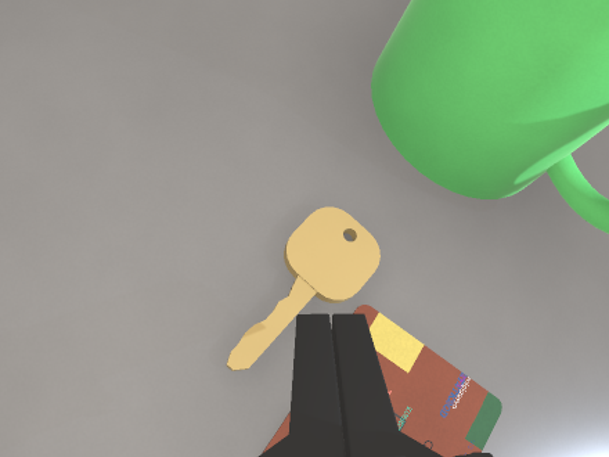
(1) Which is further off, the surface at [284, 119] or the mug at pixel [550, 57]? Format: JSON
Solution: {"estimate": "surface at [284, 119]"}
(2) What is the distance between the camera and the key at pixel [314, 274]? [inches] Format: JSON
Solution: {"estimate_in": 5.4}
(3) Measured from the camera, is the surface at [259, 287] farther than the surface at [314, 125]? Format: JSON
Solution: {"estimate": false}
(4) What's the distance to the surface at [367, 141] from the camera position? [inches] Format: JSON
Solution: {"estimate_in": 6.4}
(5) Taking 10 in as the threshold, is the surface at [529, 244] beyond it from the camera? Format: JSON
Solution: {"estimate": false}
